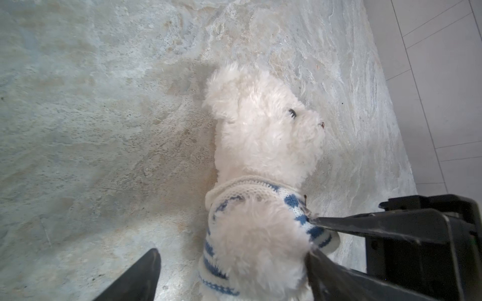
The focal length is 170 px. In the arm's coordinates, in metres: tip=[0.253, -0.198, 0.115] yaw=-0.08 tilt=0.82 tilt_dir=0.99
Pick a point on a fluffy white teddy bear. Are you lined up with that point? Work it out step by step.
Fluffy white teddy bear: pixel (265, 144)
Spot straight below the gripper: (185, 229)
Error right in the image: about 0.042 m
Error up in the image: about 0.073 m
Image right, in the arm's axes = (cos(yaw), sin(yaw)) = (cos(-0.08), sin(-0.08)) = (0.997, -0.080)
Image up, in the arm's axes = (-sin(yaw), cos(yaw)) = (0.080, 0.997)
Move = error right * image right + error up * image up = 0.042 * (0.997, -0.080) + 0.073 * (0.080, 0.997) = (0.048, 0.069) m
Target = tip + move = (0.253, -0.198) + (0.048, 0.069) = (0.301, -0.129) m
Length of the move = sqrt(0.048^2 + 0.069^2) = 0.084 m
Lined up (within 0.02 m)? 0.084 >= 0.02, so no
